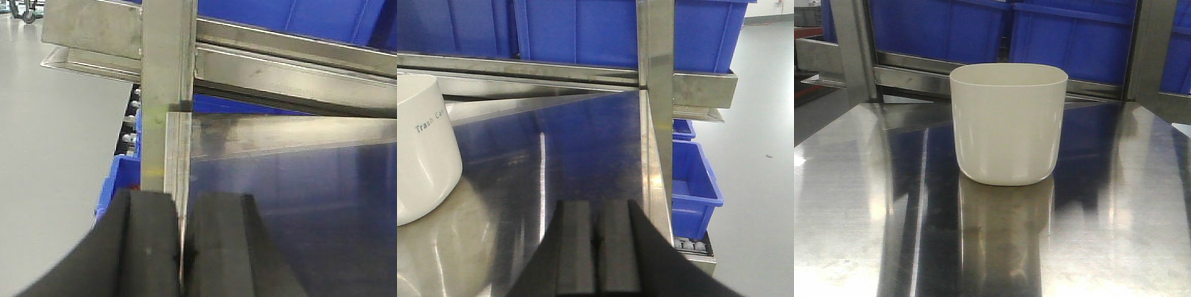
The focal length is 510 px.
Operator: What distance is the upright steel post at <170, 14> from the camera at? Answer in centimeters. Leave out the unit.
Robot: 56.8
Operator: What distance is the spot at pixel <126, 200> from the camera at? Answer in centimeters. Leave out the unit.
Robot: 11.1
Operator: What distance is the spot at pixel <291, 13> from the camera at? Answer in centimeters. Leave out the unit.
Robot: 71.8
